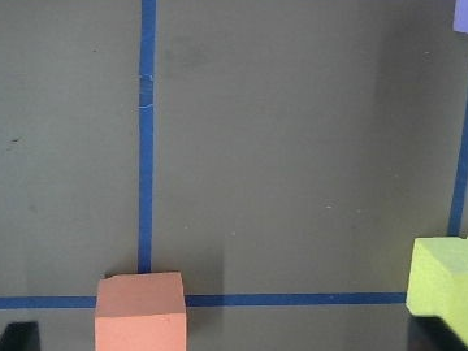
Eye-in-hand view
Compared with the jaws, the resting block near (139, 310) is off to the left.
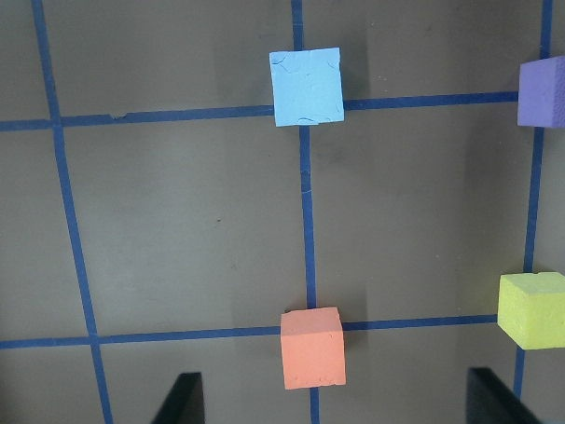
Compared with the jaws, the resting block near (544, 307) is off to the right.
